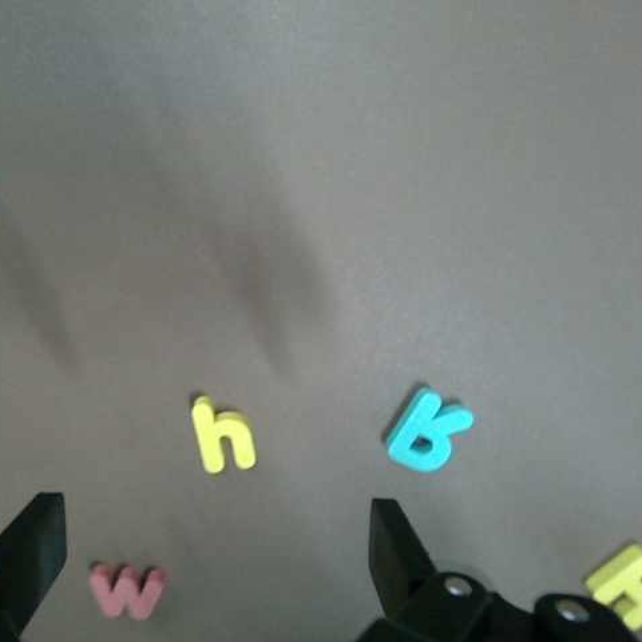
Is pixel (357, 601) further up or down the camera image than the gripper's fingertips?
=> down
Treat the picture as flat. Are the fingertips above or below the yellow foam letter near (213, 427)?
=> below
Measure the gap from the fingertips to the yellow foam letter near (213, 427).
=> ~0.066 metres
